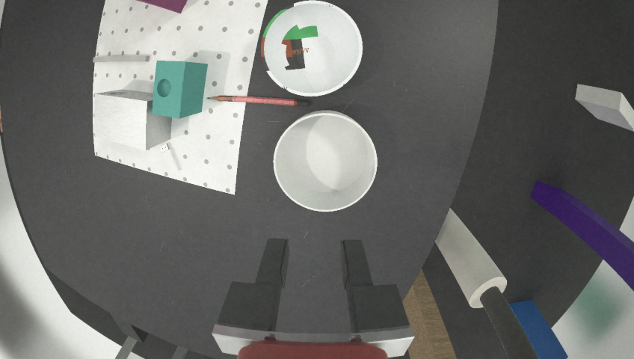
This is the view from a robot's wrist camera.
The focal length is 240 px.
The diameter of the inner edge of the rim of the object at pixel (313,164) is 4.0 inches.
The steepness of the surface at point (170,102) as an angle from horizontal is 0°.
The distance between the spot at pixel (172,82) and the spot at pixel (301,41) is 5.8 inches.
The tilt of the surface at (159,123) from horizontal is 90°.
